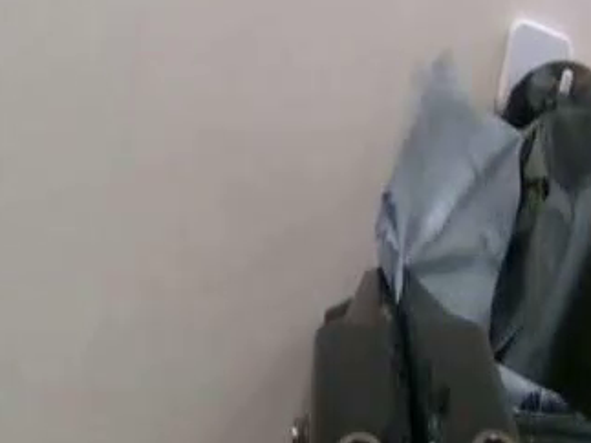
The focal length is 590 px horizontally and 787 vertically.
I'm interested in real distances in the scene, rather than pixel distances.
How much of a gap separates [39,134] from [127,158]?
0.049 meters

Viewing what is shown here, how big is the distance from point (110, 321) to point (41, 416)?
0.061 m

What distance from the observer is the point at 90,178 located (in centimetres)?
36.8

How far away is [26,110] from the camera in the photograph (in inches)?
14.15

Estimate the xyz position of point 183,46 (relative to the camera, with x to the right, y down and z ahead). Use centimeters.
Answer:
(-6.6, -7.8, 37.4)

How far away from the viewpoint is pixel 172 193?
0.378 m

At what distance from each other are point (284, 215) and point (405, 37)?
119mm

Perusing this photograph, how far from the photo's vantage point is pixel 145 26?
1.209ft

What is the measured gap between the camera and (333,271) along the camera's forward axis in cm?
40.1

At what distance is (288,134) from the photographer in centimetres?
38.9

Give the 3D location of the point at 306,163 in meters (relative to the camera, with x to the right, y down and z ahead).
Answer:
(0.008, -0.027, 0.393)

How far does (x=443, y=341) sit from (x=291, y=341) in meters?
0.291

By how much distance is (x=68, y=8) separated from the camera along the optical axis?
0.360m

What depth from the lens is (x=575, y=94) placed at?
1.270 ft

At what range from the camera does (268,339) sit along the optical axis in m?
0.396

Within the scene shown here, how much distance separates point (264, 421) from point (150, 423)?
74 mm

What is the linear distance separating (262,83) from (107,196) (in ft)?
0.356

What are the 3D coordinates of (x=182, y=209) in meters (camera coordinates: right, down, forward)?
(-0.070, -0.005, 0.380)
